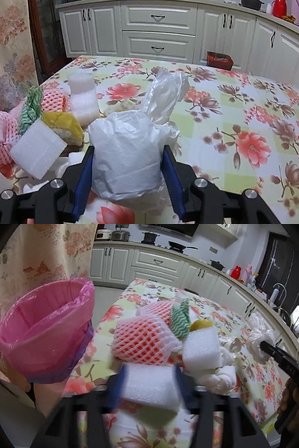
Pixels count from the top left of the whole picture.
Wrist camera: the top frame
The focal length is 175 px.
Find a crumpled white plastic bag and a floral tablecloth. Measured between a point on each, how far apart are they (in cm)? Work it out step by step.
Crumpled white plastic bag: at (126, 156), depth ≈ 10.3 cm
Floral tablecloth: at (257, 147), depth ≈ 23.5 cm
Offset in the image plane ≈ 22.5 cm
Depth offset = 23.5 - 10.3 = 13.2 cm
Straight-line distance = √(offset in the image plane² + depth offset²) = √(22.5² + 13.2²) = 26.1 cm
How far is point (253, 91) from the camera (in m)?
0.369
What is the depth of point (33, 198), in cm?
6.6
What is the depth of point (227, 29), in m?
1.300
